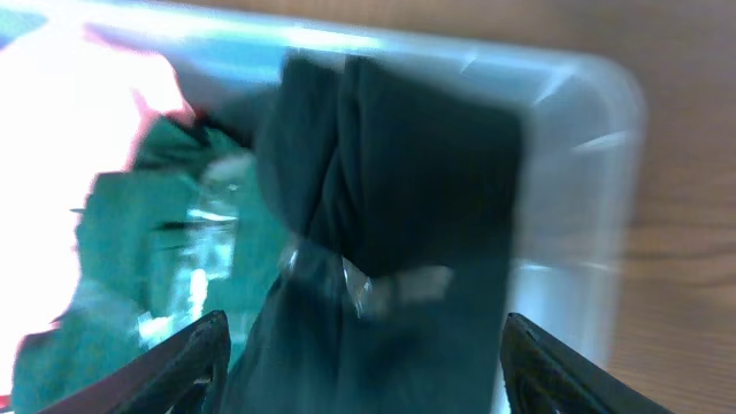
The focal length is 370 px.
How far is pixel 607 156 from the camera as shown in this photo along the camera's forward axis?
0.531 feet

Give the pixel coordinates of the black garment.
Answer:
(391, 197)

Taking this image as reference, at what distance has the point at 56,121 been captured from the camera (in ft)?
0.634

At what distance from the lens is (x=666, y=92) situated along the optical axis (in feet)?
0.946

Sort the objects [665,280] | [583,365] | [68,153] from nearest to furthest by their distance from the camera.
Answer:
[583,365] → [68,153] → [665,280]

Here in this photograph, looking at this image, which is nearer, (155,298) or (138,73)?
(155,298)

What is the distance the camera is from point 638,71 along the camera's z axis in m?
0.291

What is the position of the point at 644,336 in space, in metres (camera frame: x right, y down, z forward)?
(0.211, 0.099, 0.278)

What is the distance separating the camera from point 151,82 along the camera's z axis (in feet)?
0.657

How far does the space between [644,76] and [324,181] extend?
0.921 ft

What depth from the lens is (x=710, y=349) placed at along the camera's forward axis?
0.897 feet

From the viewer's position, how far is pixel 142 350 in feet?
0.517

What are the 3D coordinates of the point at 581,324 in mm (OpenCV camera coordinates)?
(95, 52, 161)

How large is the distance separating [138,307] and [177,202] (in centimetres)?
4.8

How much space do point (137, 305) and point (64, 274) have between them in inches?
1.98

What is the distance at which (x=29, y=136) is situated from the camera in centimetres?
19.6

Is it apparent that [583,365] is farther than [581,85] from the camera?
No
